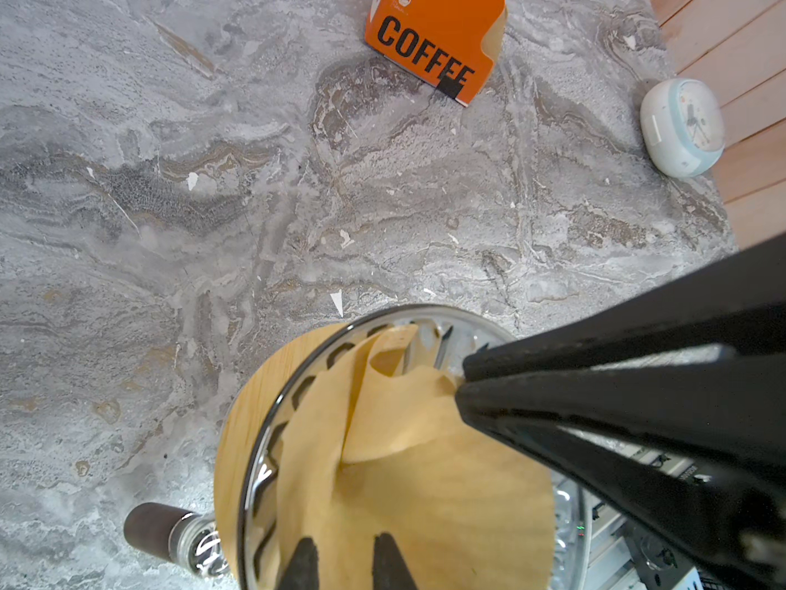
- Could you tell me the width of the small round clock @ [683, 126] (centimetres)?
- 8.7 cm
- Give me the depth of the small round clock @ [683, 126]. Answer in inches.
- 16.1 in
